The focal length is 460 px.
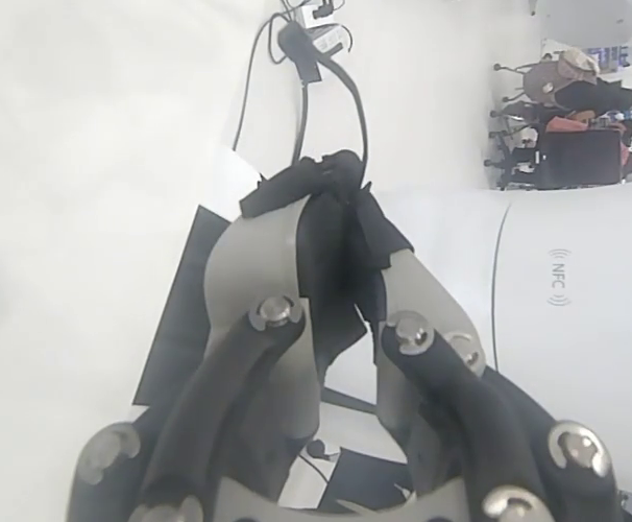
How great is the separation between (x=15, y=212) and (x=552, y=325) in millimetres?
317

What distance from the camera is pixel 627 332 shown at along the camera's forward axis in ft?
0.832

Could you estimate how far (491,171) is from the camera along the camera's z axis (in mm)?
3356

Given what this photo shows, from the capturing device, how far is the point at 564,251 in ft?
0.928

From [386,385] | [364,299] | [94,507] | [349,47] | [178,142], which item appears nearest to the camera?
[94,507]

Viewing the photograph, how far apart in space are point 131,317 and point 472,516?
0.310 metres

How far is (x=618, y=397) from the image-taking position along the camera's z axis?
0.257 m

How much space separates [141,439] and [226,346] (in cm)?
2.0

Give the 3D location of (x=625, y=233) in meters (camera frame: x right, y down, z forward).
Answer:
(0.191, -0.018, 0.268)

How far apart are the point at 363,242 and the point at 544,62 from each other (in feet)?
13.009

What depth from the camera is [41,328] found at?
291 millimetres

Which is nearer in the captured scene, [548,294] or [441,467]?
[441,467]

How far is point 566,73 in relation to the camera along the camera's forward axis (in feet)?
10.373

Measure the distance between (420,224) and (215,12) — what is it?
0.245m

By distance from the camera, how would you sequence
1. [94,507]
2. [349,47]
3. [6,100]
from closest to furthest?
[94,507], [6,100], [349,47]

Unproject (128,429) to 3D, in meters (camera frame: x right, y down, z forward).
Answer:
(-0.030, 0.027, 0.082)

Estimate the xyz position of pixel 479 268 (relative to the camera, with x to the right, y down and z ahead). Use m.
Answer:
(0.112, 0.003, 0.308)

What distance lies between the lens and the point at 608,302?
0.261m

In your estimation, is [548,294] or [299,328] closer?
[299,328]

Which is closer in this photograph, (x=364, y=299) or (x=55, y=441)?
(x=364, y=299)

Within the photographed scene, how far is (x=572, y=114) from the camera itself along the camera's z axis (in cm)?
309.0

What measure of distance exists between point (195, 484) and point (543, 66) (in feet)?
13.170

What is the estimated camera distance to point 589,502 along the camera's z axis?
0.068 metres
